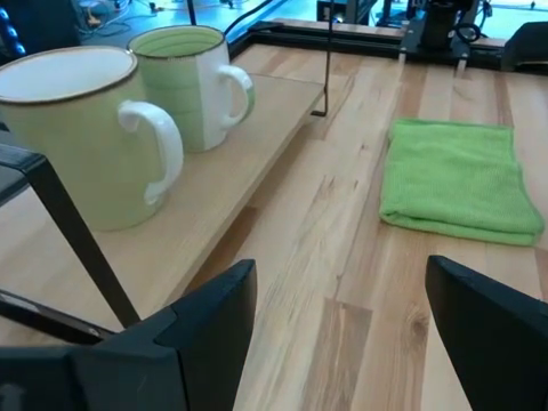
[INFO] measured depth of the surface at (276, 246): 36 centimetres
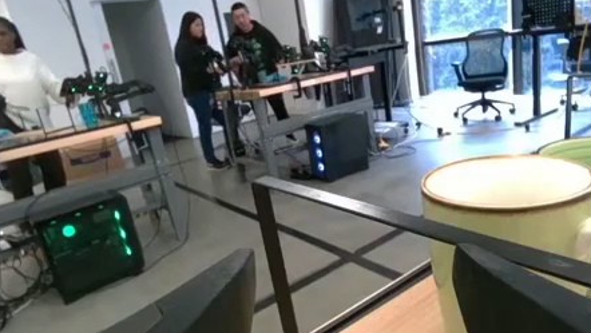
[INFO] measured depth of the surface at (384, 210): 19 centimetres
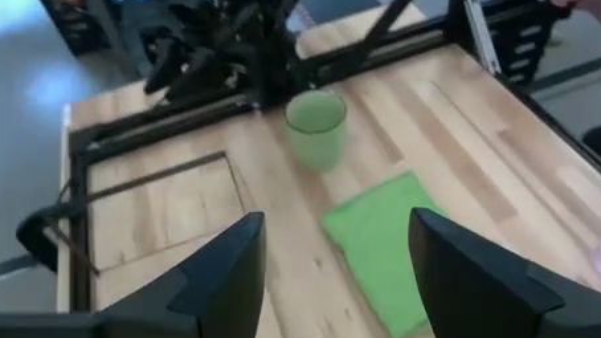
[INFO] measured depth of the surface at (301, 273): 58 centimetres
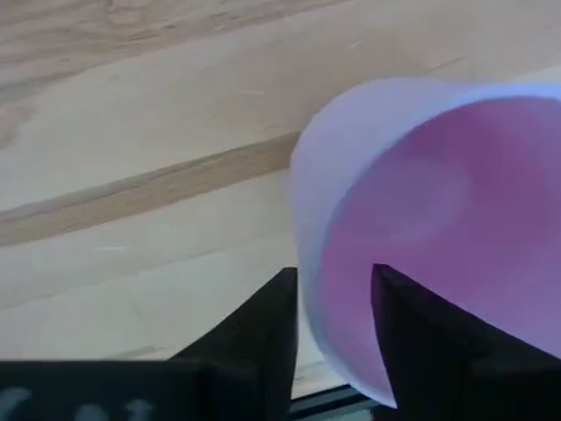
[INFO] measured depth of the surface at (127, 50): 15 centimetres
